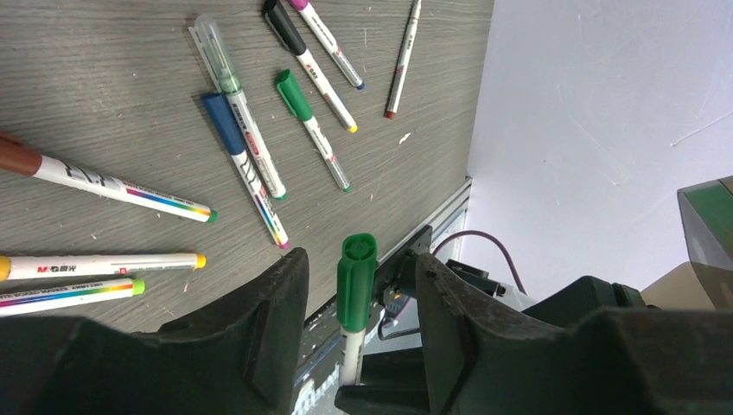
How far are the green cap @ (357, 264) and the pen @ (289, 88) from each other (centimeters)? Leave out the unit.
18.4
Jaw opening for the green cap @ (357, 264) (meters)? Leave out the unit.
0.013
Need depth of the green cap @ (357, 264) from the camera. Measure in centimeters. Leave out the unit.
12.3
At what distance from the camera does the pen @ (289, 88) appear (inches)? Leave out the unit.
10.4
